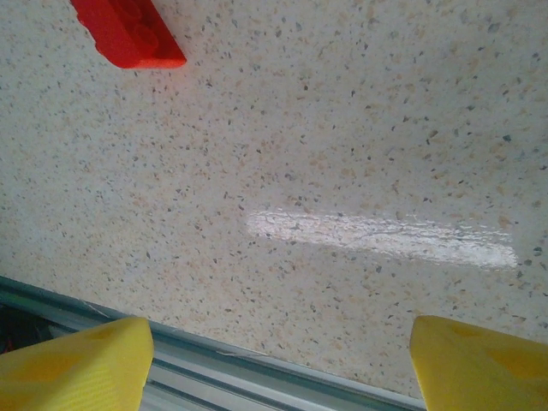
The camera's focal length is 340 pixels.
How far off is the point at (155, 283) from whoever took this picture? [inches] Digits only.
10.1
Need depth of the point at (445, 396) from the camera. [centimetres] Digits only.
7.6
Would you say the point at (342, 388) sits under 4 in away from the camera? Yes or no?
no
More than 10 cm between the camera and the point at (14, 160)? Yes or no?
yes
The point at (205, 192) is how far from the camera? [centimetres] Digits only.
20.2
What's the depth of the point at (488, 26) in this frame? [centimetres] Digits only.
11.8
